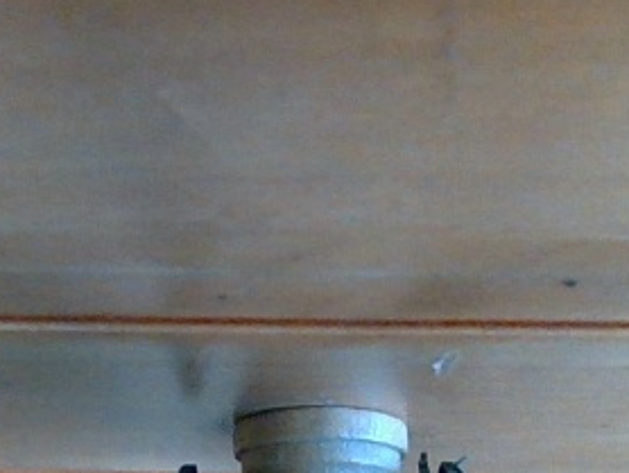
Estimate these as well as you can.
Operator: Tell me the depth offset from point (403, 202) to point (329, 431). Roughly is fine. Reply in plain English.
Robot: The depth of point (329, 431) exceeds that of point (403, 202) by 3 cm.
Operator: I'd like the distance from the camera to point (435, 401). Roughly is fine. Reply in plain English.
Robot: From where the picture was taken, point (435, 401) is about 9 cm away.
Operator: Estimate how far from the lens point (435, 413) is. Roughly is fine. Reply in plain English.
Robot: The distance from the camera to point (435, 413) is 9 cm.
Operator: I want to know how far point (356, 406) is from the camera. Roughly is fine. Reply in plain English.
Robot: Point (356, 406) lies at roughly 9 cm from the camera.
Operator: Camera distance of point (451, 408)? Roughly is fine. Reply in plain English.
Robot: The distance from the camera to point (451, 408) is 9 cm.
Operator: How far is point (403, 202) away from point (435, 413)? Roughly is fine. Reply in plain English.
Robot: The 3D distance between point (403, 202) and point (435, 413) comes to 4 cm.
